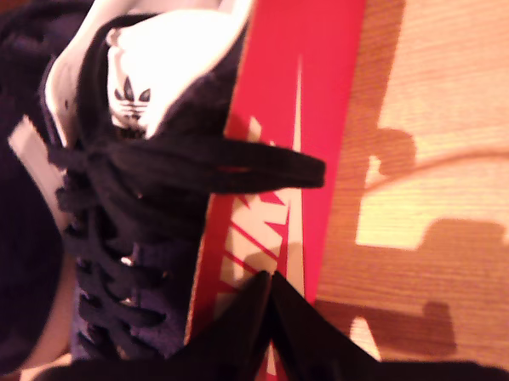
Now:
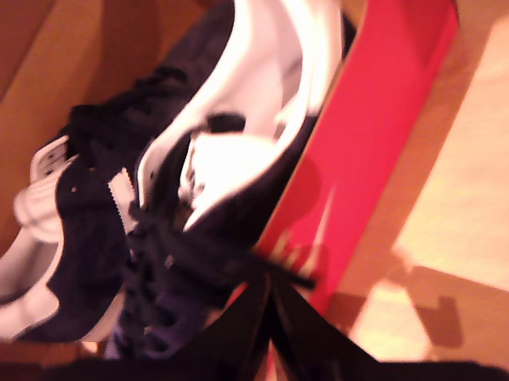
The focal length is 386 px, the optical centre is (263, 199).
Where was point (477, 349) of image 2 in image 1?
[328, 231]
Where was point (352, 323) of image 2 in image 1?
[225, 236]
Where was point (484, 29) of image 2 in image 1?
out of view
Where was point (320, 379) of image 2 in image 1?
on the gripper
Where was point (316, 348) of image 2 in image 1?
on the gripper
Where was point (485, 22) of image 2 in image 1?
out of view
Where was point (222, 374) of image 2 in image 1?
on the gripper
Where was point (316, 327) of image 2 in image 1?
on the gripper
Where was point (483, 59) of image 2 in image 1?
out of view
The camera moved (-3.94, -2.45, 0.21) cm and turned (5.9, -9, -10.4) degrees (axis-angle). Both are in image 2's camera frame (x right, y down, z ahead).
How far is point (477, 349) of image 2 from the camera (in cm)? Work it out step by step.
In image 1: (328, 231)
Lens distortion: small
Corrected for the turn = (328, 231) rotated by (-5.9, 9, 10.4) degrees = (383, 291)
Disparity in x = 383 - 477 = -94 px
Pixels from centre = 383 - 263 = 120 px
Depth = (focal length * move right - pixels from centre * move ahead) / disparity = (386 * (-3.94) - 120 * 0.21) / (-94) = (-1520.84 - 25.2) / (-94) = -1546.04 / (-94) = 16.4 cm
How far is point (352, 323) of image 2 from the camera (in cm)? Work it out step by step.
In image 1: (225, 236)
Lens distortion: small
Corrected for the turn = (225, 236) rotated by (-5.9, 9, 10.4) degrees = (276, 274)
Disparity in x = 276 - 352 = -76 px
Pixels from centre = 276 - 263 = 13 px
Depth = (focal length * move right - pixels from centre * move ahead) / disparity = (386 * (-3.94) - 13 * 0.21) / (-76) = (-1520.84 - 2.73) / (-76) = -1523.57 / (-76) = 20.0 cm
